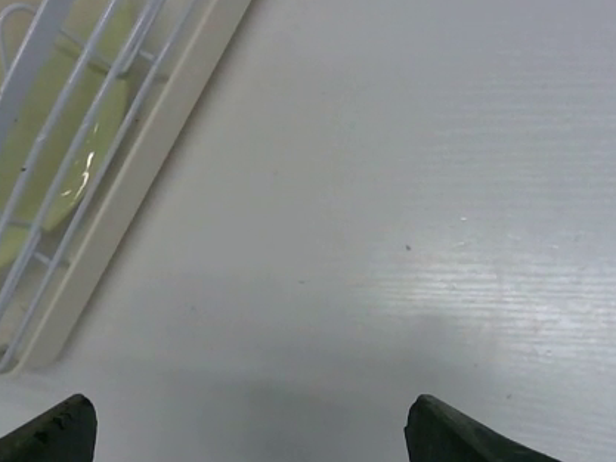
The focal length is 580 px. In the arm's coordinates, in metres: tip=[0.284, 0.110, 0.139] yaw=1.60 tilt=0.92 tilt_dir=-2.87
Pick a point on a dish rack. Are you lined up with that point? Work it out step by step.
Dish rack: pixel (8, 322)
Where the gripper would land, going straight down: (339, 377)
Error right in the picture ~ -0.164 m
Error up in the picture ~ 0.029 m
Picture right, in the arm's axes = (cos(yaw), sin(yaw)) = (cos(1.60), sin(1.60)) = (-0.029, 1.000)
Picture up, in the arm's axes = (-sin(yaw), cos(yaw)) = (-1.000, -0.029)
Move = error right * picture right + error up * picture up = -0.164 * (-0.029, 1.000) + 0.029 * (-1.000, -0.029) = (-0.024, -0.165) m
Target = tip + move = (0.284, 0.110) + (-0.024, -0.165) = (0.260, -0.055) m
Distance to move = sqrt((-0.024)**2 + (-0.165)**2) = 0.167 m
Lined up (within 0.02 m)? 0.167 >= 0.02, so no
